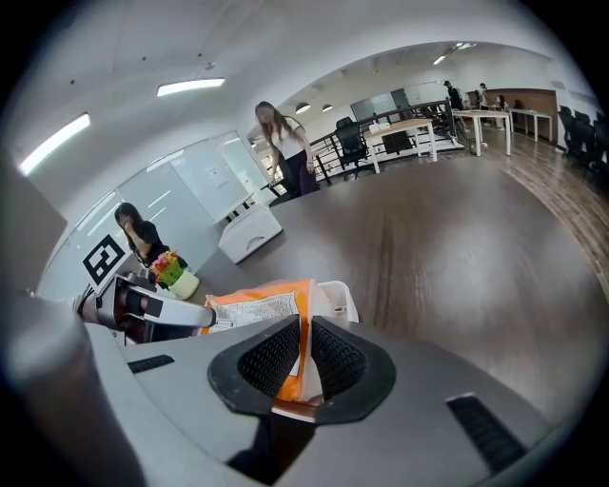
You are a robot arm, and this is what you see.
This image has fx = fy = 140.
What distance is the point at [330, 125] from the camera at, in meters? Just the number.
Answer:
5.315
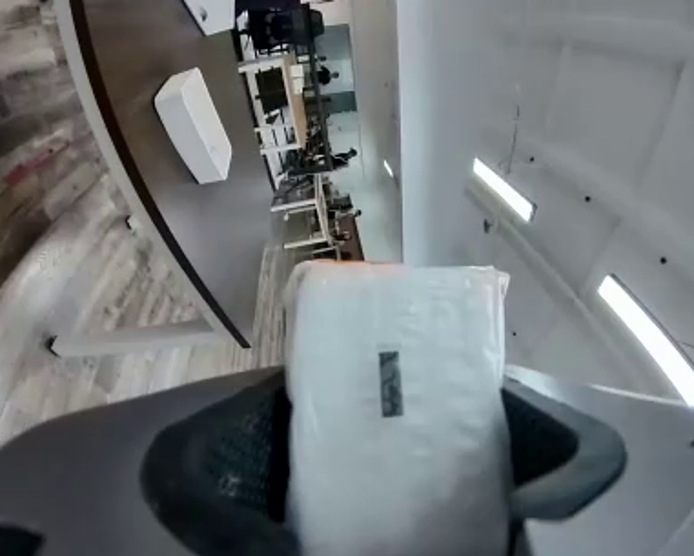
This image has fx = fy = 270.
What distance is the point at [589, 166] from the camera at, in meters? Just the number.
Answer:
2.013
